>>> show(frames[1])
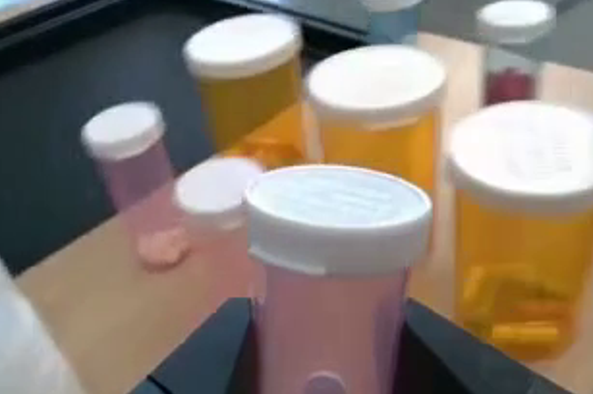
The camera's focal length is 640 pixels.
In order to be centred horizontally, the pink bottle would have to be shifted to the right.
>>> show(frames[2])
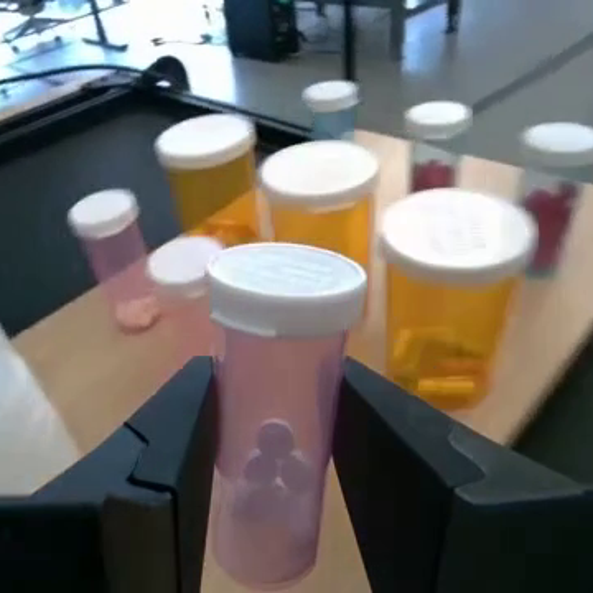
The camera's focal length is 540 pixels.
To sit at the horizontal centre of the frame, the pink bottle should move right.
